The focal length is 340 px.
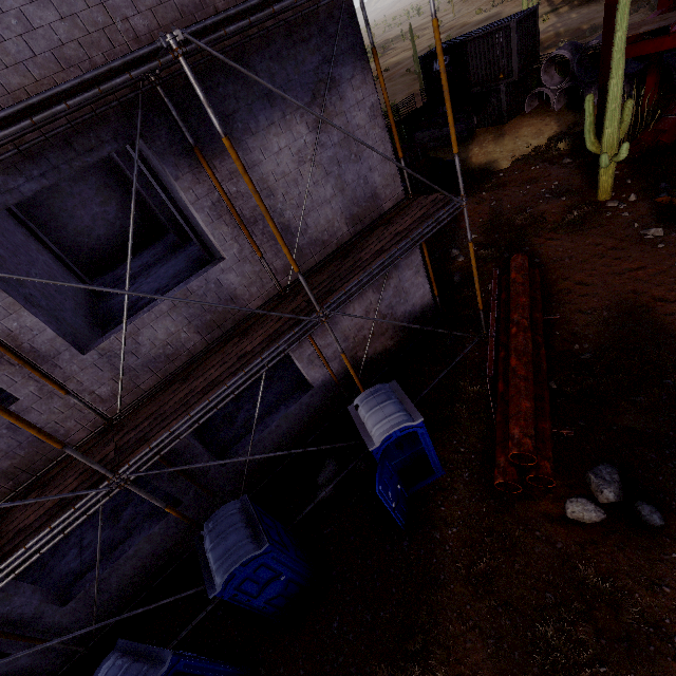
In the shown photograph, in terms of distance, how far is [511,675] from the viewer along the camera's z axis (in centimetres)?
505

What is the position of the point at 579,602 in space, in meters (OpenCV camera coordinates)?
(3.74, 4.10, 5.23)

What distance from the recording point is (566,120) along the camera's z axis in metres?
17.8

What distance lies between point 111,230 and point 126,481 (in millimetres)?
13945

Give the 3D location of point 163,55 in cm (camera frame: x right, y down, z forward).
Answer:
(-208, -336, 402)

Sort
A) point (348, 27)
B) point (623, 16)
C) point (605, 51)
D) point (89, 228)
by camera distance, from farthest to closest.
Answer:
1. point (89, 228)
2. point (605, 51)
3. point (623, 16)
4. point (348, 27)

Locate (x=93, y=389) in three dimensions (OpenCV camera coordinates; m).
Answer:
(-4.30, 0.90, 5.94)

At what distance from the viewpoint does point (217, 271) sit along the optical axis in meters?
6.45

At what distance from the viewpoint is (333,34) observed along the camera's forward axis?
616cm

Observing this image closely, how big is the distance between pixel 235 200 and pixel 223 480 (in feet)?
21.0

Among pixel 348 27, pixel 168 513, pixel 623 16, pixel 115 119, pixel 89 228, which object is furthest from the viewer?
pixel 89 228

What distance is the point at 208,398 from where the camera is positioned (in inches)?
211

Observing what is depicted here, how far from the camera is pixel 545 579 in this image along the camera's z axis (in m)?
5.63

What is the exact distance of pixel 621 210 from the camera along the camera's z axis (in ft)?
37.9

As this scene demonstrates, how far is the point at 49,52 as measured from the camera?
4316 millimetres

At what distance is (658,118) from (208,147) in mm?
16511

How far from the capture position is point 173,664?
5.04m

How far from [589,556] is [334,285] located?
21.0 feet

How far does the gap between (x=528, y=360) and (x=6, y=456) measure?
10.1 m

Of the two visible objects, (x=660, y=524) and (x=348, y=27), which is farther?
(x=348, y=27)

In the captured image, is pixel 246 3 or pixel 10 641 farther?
pixel 10 641

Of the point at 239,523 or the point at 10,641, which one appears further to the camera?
the point at 10,641

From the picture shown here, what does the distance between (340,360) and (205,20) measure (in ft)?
22.7
